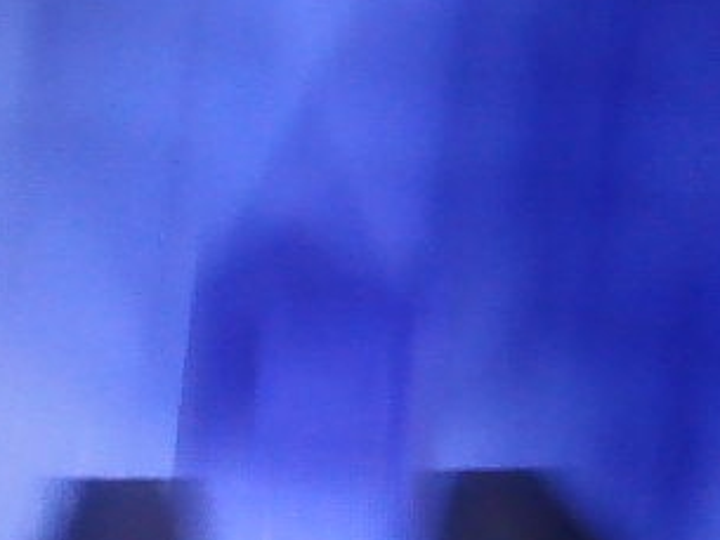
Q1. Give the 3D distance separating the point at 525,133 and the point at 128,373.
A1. 4.5in

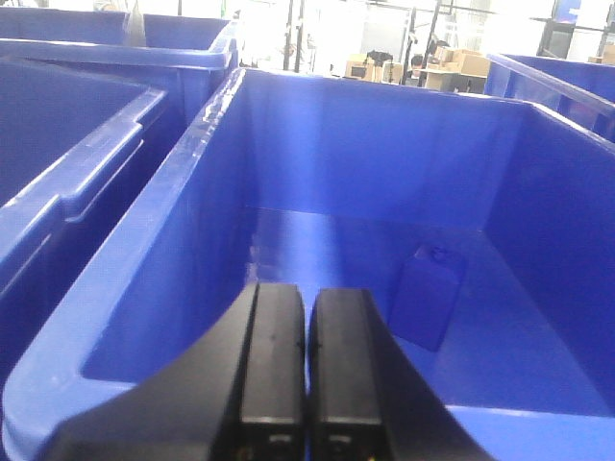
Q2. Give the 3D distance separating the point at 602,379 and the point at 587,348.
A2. 1.2in

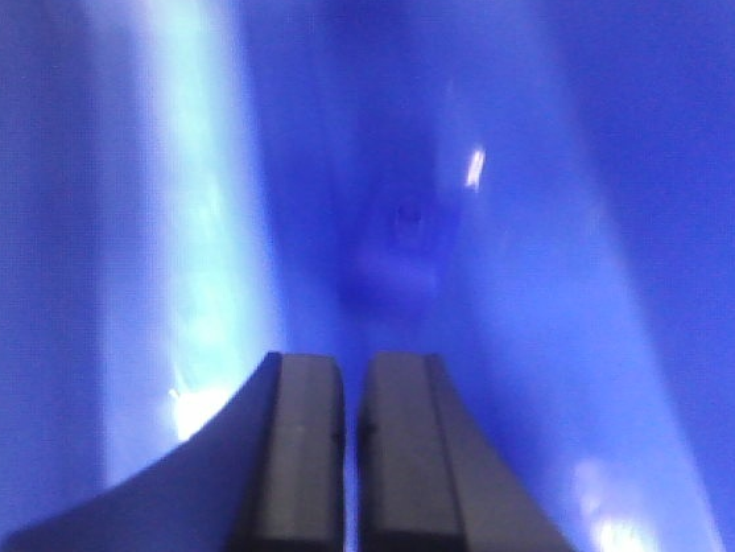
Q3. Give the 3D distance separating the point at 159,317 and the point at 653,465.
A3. 10.5in

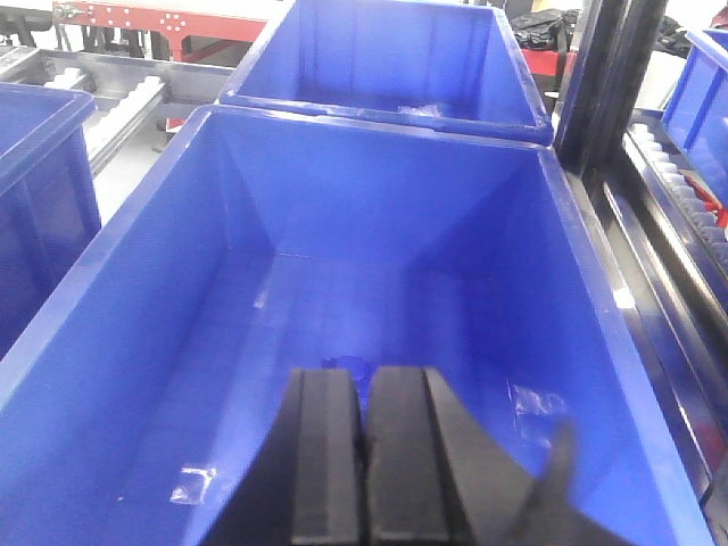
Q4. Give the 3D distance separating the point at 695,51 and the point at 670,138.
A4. 5.8in

